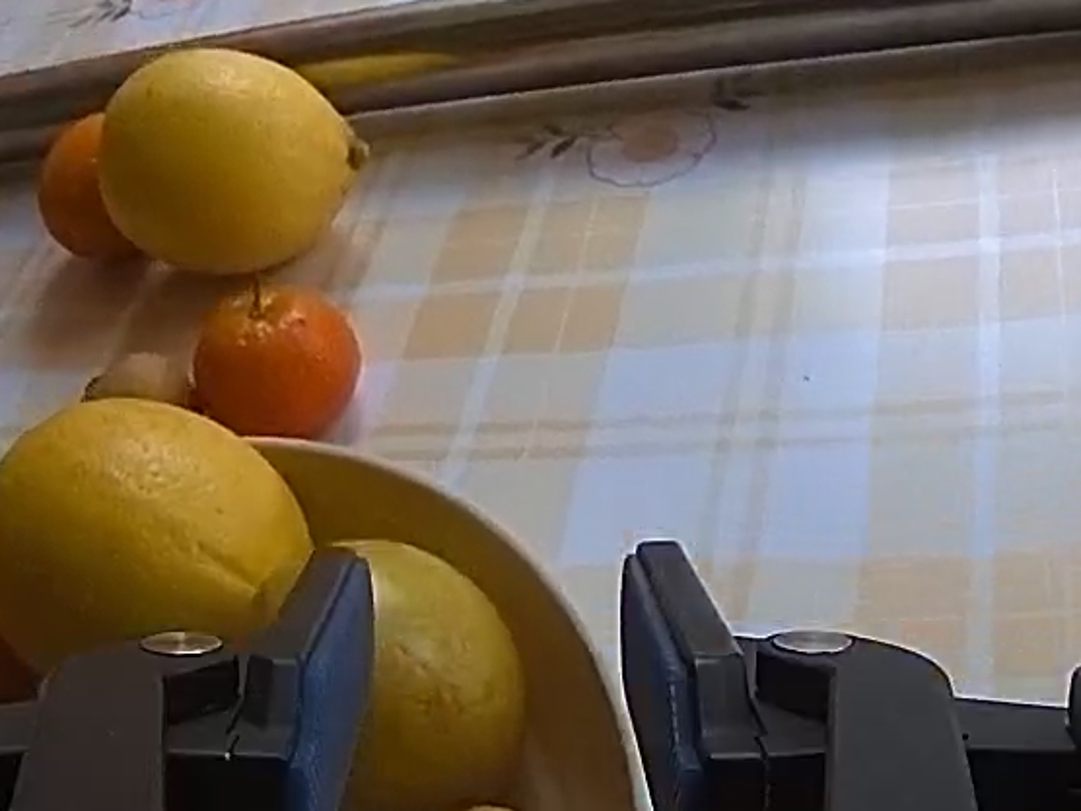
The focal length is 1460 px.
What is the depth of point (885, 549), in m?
0.24
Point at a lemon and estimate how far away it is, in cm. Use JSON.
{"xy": [228, 164], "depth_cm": 33.2}
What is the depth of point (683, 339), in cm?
29.6
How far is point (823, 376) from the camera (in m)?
0.28
